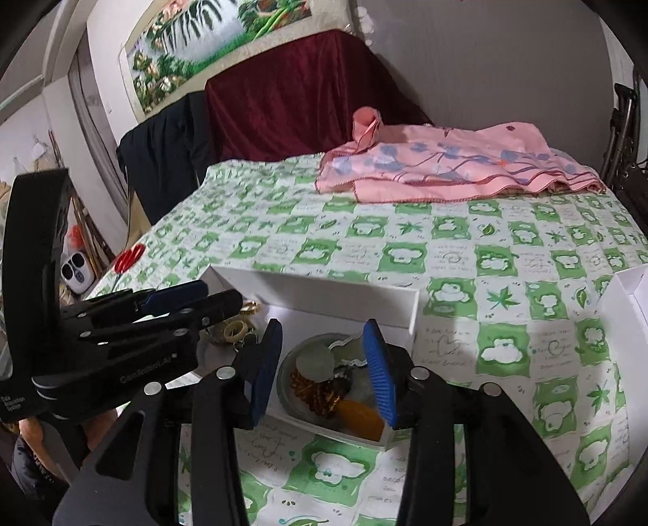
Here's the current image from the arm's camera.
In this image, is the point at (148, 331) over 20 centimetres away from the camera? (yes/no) No
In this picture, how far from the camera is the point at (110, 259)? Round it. 187 centimetres
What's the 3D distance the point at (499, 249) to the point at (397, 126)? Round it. 46 centimetres
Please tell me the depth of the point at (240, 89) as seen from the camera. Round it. 47 centimetres
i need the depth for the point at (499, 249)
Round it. 20 centimetres
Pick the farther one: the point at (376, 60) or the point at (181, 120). The point at (181, 120)
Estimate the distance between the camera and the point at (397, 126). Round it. 53 centimetres
